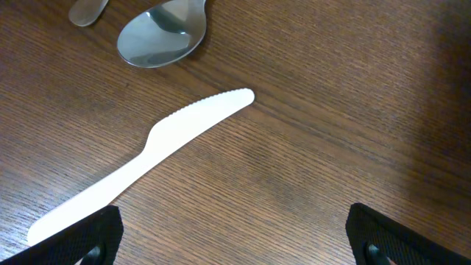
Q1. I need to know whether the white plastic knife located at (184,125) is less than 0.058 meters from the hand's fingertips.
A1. No.

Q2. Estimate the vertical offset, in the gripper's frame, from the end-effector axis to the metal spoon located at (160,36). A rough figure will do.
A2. 0.06 meters up.

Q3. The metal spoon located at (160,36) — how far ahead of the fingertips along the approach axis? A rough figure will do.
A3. ~0.09 meters.

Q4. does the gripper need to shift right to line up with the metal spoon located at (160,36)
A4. No.

